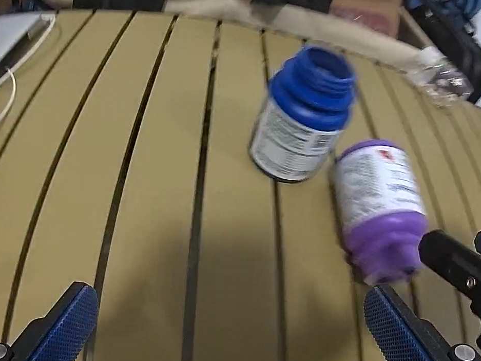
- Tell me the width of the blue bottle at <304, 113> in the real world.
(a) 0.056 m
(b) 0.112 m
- (a)
